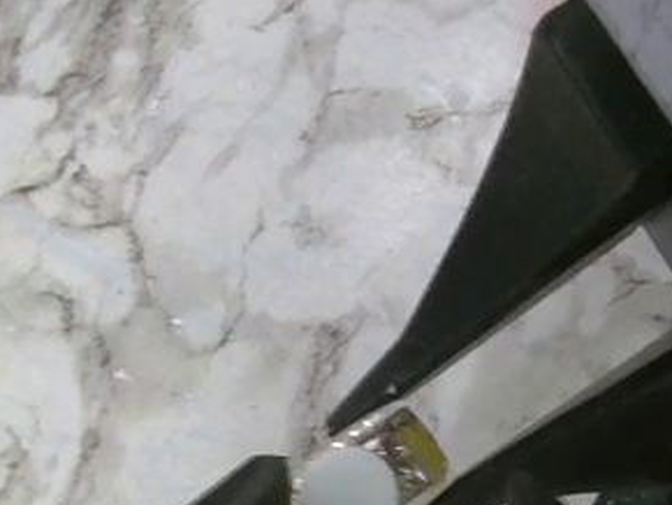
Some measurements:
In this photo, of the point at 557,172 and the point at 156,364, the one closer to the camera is the point at 557,172.
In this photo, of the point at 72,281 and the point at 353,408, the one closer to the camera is the point at 353,408.
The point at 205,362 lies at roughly thirty-four centimetres from the camera.
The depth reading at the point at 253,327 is thirty-four centimetres.
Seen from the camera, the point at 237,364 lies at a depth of thirty-four centimetres.
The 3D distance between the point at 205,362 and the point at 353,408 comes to sixteen centimetres.
